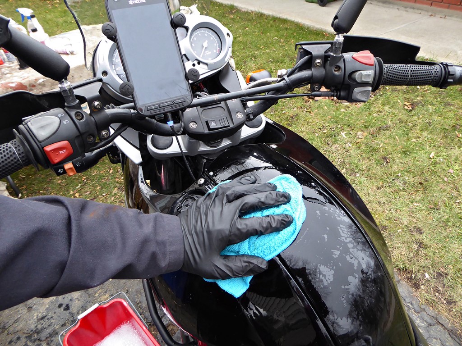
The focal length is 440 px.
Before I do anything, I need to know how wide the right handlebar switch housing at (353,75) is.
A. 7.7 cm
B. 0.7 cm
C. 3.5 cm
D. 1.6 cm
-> A.
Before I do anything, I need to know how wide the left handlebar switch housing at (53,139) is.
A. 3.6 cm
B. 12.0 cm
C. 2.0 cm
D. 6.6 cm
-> D.
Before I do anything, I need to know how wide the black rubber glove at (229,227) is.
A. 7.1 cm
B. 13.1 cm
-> B.
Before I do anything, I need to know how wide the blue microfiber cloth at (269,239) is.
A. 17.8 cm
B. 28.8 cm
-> A.
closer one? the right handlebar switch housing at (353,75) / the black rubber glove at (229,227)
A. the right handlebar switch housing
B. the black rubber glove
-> B.
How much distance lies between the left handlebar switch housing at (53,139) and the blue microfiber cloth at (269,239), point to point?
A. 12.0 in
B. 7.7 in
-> A.
